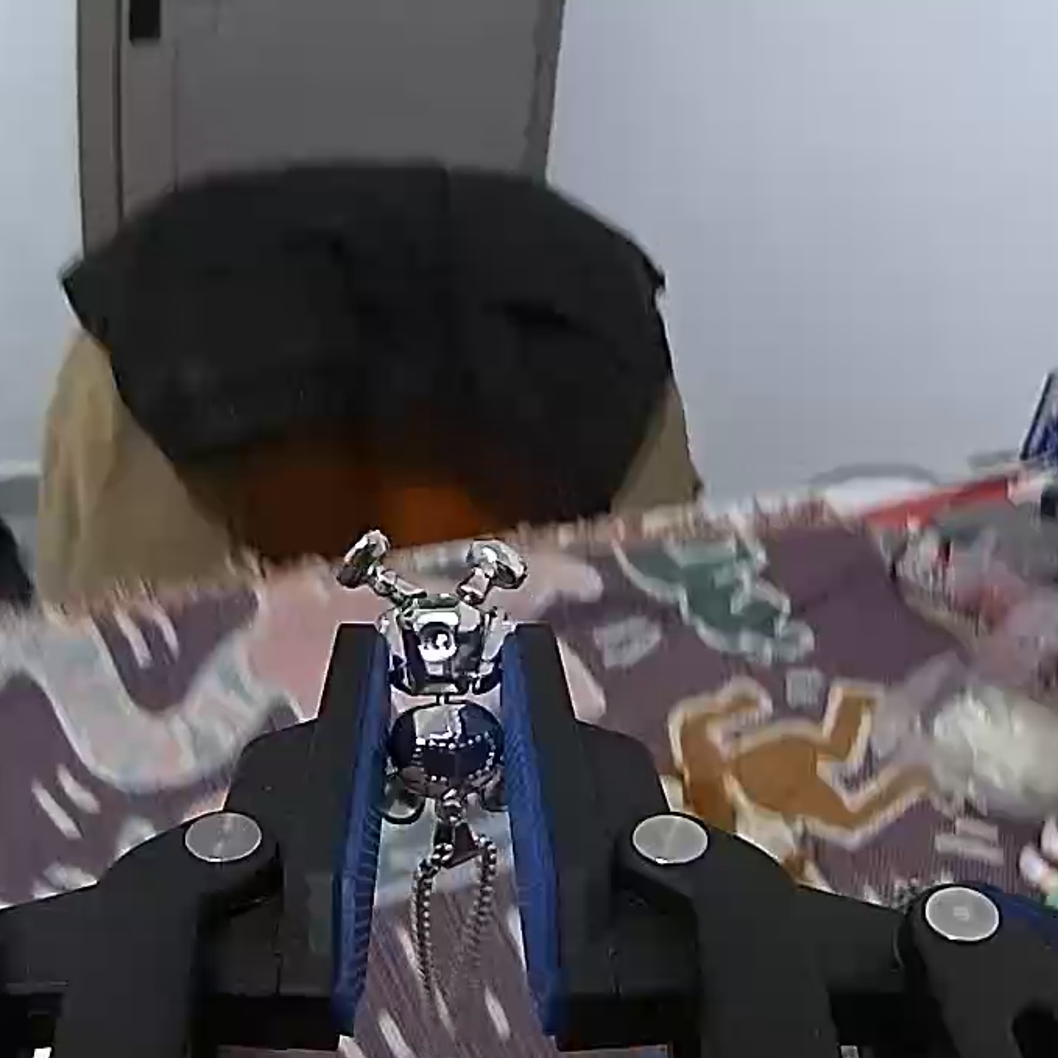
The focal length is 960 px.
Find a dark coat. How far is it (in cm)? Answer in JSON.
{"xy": [384, 335], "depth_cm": 73.3}
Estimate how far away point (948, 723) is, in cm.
45.0
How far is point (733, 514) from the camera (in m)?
0.657
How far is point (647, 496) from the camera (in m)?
0.776
